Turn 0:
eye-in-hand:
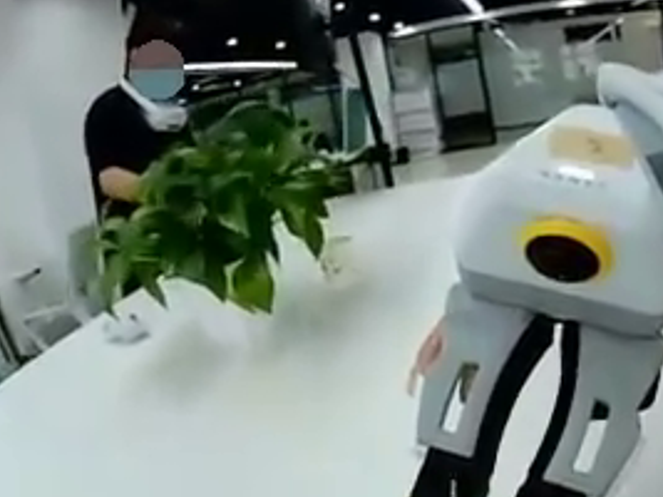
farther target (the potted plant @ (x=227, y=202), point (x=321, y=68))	point (x=321, y=68)
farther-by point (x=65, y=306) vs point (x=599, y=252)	2.25 m
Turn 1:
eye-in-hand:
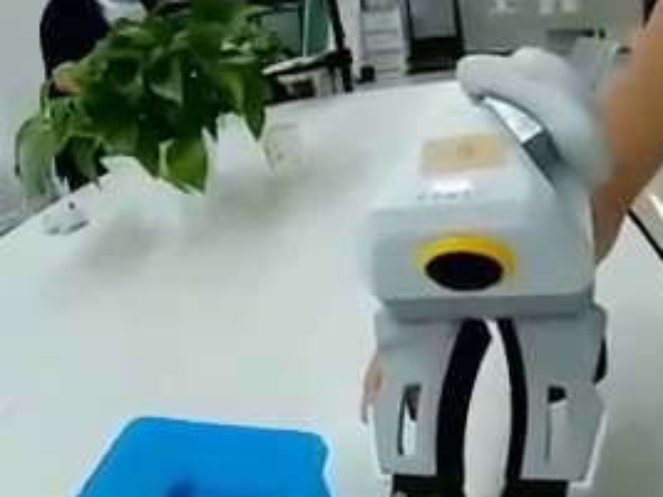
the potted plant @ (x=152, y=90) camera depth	0.60 m
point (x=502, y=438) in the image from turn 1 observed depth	0.27 m
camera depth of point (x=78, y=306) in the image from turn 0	2.40 m
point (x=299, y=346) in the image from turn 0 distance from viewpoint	0.73 m
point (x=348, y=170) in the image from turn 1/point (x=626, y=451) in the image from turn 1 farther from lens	point (x=348, y=170) in the image from turn 1
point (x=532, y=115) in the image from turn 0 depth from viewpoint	5.37 m
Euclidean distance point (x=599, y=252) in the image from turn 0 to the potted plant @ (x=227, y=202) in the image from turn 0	0.57 m
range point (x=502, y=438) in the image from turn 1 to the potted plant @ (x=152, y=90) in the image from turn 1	0.54 m
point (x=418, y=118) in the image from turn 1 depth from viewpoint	1.18 m
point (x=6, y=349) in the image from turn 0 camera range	2.81 m
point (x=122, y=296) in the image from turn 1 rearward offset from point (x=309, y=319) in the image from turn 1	0.12 m
